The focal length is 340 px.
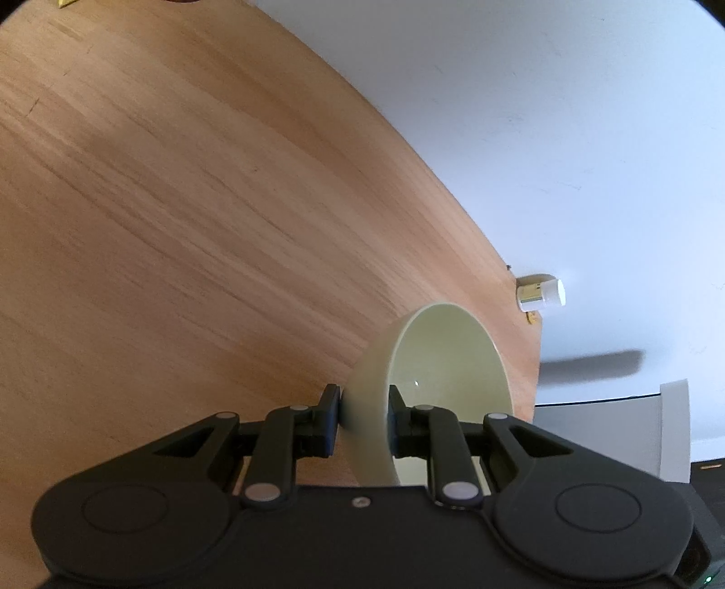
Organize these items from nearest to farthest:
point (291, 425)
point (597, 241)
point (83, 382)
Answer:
point (291, 425) < point (83, 382) < point (597, 241)

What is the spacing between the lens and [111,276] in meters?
0.147

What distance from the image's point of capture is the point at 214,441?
0.076 meters

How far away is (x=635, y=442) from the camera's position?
1.421 ft

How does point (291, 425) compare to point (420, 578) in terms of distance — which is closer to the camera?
point (420, 578)

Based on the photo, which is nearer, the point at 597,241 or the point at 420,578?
the point at 420,578

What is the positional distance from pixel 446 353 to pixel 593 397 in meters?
0.779

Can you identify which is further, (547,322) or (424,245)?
(547,322)

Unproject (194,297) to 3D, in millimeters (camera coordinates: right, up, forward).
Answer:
(-99, 7, 181)

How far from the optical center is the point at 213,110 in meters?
0.198

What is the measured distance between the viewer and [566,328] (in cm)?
56.6

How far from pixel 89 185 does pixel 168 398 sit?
0.132 meters

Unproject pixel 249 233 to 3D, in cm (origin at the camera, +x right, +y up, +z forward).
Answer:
(-7.5, 5.0, 21.1)

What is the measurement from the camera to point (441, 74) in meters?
0.263

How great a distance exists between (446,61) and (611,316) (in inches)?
19.34

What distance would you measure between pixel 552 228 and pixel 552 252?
0.047 m

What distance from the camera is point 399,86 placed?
0.287 meters

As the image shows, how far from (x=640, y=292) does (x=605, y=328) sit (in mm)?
127

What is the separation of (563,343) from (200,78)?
718 mm

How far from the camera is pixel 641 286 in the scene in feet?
1.310

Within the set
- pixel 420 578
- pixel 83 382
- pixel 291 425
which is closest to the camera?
pixel 420 578

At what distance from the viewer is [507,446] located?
77mm

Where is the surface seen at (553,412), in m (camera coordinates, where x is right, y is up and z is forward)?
(0.387, -0.212, 0.607)
